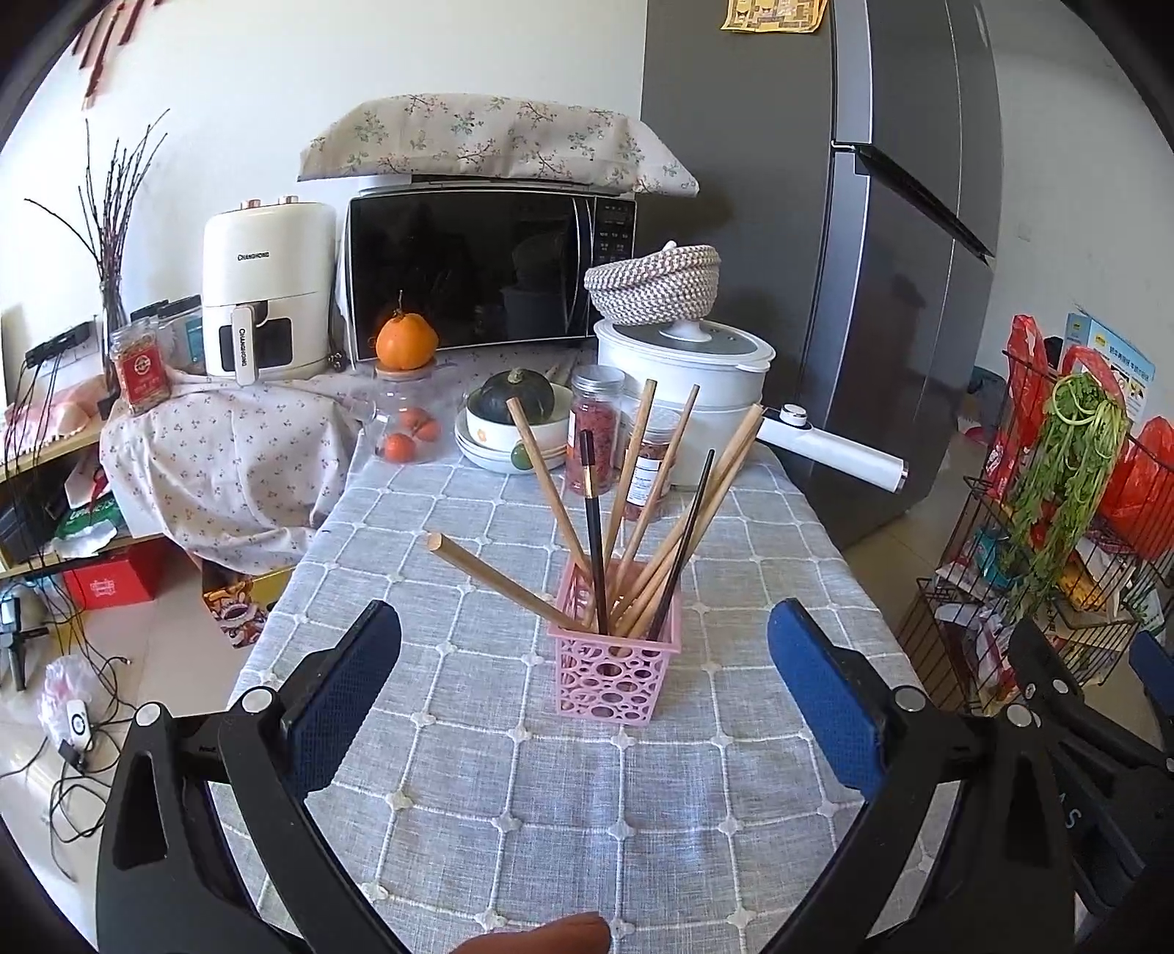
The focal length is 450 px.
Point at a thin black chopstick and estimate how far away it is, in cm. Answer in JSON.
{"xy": [601, 577], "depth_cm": 28.0}
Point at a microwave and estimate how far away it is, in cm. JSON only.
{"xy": [491, 260], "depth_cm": 59.7}
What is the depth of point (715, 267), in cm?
50.9
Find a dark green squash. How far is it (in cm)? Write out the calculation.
Position in the image: (532, 389)
Opposite edges: (469, 396), (554, 396)
Size in the image = 554 - 469 = 85 px
Physical size ≈ 11.2 cm
Depth = focal length * physical size / size in the image = 450 * 11.2 / 85 = 59.3 cm
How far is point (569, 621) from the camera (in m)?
0.249
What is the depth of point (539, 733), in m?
0.282
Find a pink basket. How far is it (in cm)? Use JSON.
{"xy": [605, 677], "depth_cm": 26.6}
